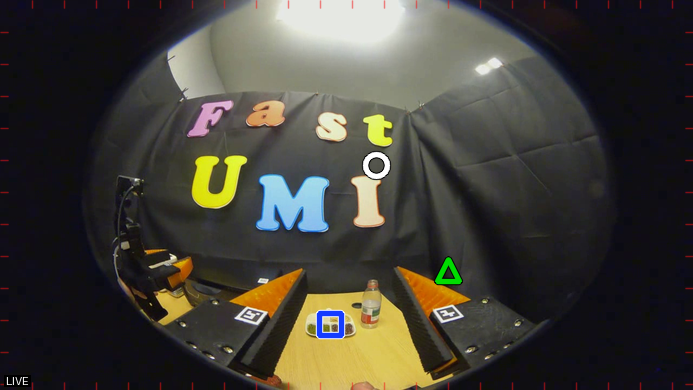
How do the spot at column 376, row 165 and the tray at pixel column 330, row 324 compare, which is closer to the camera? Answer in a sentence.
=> That would be the tray at pixel column 330, row 324.
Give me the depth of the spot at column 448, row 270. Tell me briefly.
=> About 0.687 metres from the camera.
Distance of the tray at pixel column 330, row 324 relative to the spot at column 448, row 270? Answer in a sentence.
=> I get 0.610 metres.
